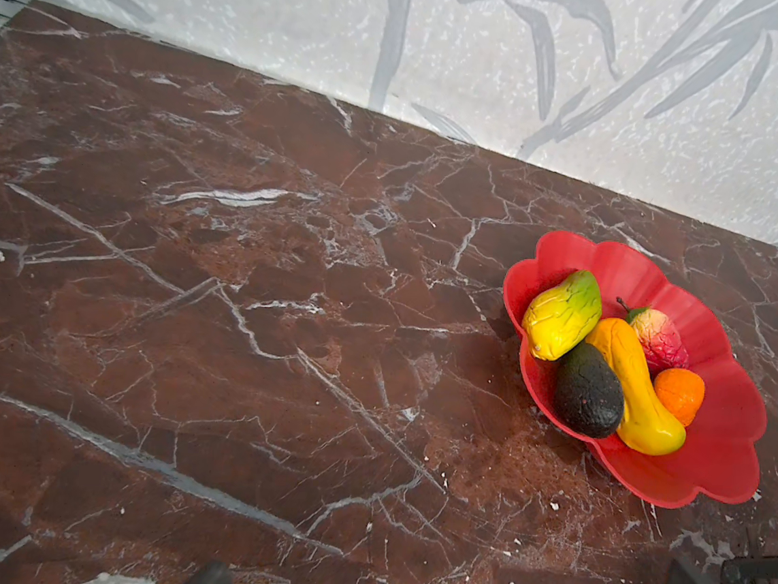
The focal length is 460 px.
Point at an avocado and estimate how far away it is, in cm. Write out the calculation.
Location: (587, 388)
Edges: (586, 436), (592, 345)
Apparent size = √((592 − 586)² + (436 − 345)²) = 91 px
Real size ≈ 7.2 cm
Depth = focal length × real size ÷ apparent size = 460 × 7.2 ÷ 91 = 36.4 cm
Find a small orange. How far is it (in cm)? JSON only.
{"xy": [678, 386], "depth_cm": 39.6}
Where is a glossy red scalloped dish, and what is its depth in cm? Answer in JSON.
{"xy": [715, 465], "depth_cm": 37.2}
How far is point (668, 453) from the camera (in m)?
0.386
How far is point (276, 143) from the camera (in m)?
0.446
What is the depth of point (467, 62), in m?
0.540
